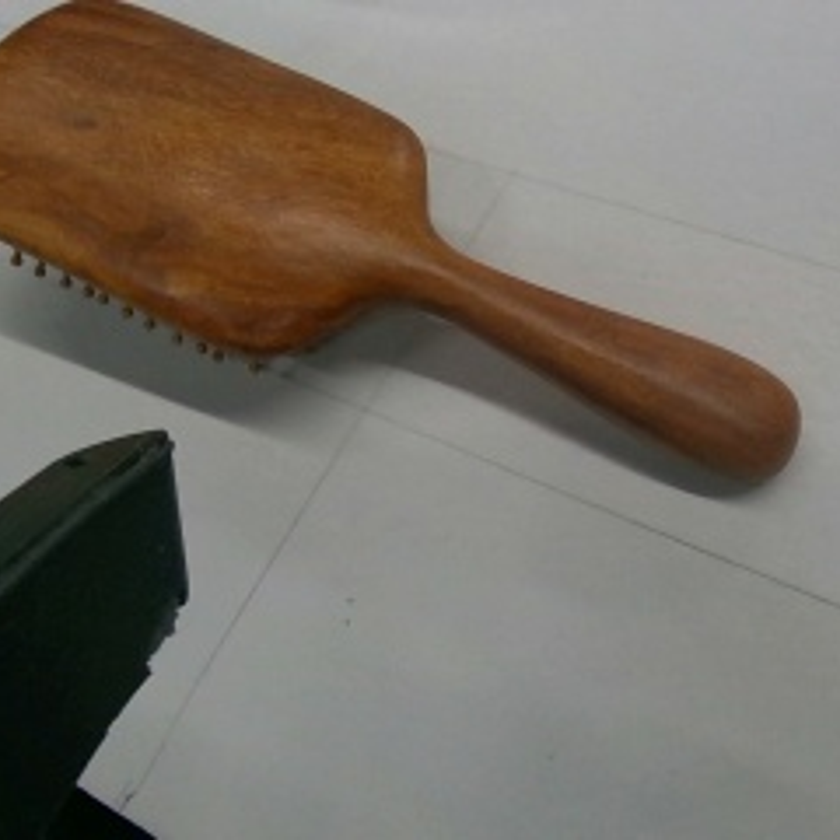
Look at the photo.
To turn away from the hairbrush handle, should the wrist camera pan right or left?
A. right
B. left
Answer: B. left
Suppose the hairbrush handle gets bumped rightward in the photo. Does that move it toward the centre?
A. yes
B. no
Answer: B. no
